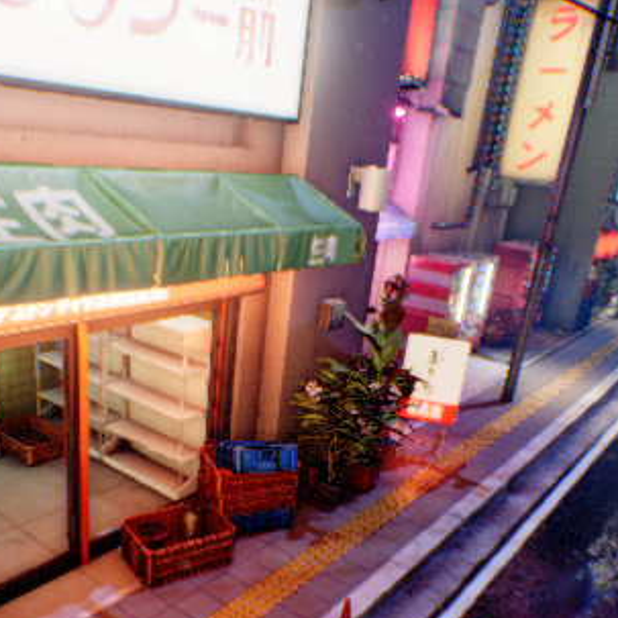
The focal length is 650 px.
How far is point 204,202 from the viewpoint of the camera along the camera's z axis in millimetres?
5379

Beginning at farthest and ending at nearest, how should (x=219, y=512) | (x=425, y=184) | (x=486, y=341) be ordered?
(x=486, y=341) > (x=425, y=184) > (x=219, y=512)

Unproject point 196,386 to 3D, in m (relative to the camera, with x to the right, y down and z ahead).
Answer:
(-1.28, 0.90, 7.22)

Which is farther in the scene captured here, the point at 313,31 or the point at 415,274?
the point at 415,274

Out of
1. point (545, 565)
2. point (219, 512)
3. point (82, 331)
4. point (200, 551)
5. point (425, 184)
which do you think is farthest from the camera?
point (425, 184)

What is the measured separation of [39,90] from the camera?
4.35 m

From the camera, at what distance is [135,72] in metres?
4.94

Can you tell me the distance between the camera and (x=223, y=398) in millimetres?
6945

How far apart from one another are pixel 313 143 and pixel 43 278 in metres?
3.67

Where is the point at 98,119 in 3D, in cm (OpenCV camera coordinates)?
(-164, -141, 525)

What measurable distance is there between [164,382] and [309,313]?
1.89 m

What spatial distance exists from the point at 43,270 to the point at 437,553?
5.33 meters

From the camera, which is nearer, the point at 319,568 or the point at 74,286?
the point at 74,286

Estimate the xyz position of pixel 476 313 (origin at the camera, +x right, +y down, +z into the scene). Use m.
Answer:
(3.57, 0.21, 14.61)

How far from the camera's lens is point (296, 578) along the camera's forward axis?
5.95 meters

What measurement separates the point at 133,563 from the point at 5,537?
1387mm

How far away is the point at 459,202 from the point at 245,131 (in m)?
8.78

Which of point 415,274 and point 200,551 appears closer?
point 200,551

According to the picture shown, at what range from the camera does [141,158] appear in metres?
5.34

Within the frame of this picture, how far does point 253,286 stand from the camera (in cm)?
677

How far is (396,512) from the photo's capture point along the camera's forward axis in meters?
7.42

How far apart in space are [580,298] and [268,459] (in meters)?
14.1

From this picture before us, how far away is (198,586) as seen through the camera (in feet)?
18.5
